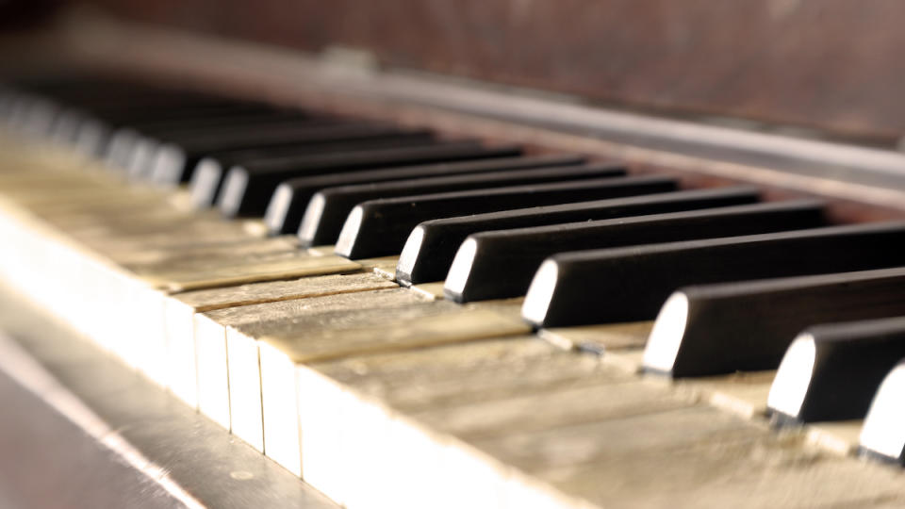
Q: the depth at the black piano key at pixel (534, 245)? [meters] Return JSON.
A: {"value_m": 0.344}
